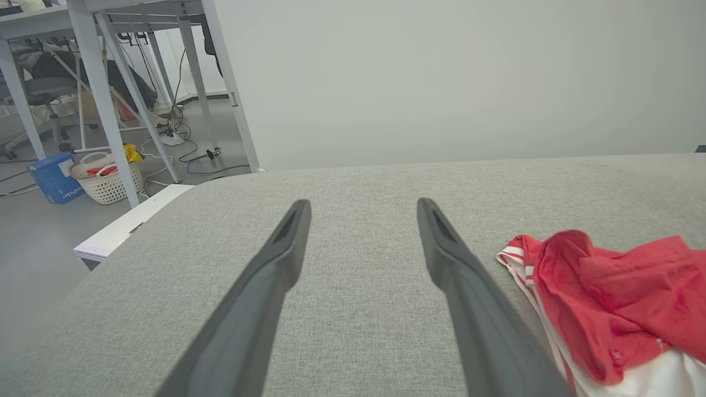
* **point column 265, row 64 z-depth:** 0.617 m.
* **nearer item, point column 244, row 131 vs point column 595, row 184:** Point column 595, row 184.
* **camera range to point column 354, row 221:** 0.325 m.
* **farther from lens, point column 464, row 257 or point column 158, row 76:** Point column 158, row 76.
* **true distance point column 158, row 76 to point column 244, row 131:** 2.233 m.
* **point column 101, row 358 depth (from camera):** 0.212 m.
